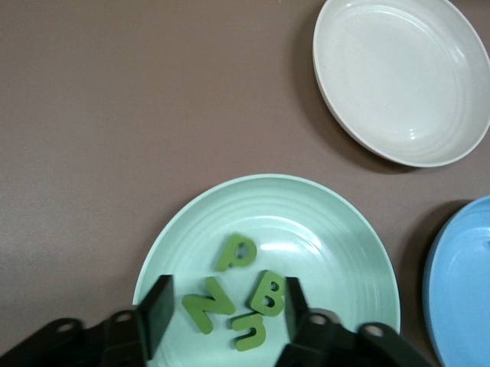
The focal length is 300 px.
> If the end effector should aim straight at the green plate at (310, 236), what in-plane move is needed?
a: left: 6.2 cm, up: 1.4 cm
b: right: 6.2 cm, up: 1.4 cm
b
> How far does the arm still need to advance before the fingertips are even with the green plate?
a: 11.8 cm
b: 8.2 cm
b
